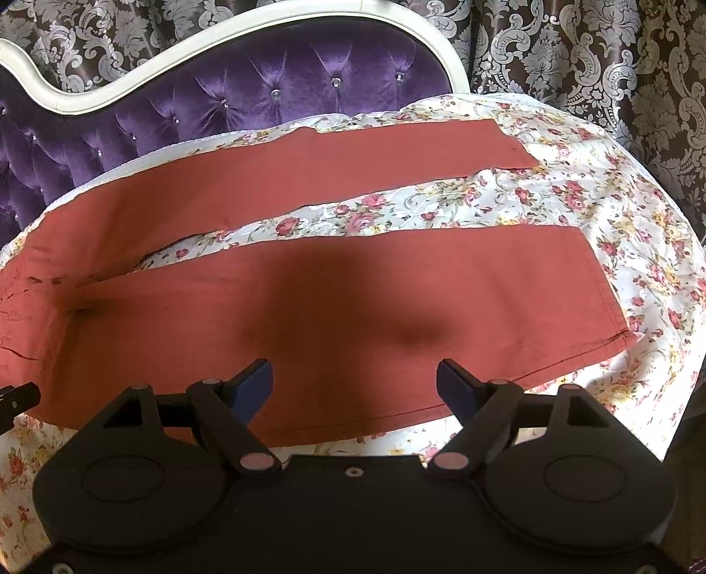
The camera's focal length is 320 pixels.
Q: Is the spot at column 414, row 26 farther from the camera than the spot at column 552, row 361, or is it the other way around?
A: The spot at column 414, row 26 is the farther one.
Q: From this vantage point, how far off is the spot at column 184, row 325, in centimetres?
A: Maybe 26.3 centimeters.
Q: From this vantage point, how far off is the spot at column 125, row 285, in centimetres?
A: The spot at column 125, row 285 sits about 28.5 centimeters away.
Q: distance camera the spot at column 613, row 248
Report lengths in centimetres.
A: Around 27.1 centimeters.
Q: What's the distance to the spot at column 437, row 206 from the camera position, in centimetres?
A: Looks like 32.3 centimeters.
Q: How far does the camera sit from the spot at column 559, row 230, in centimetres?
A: That's 28.4 centimeters.
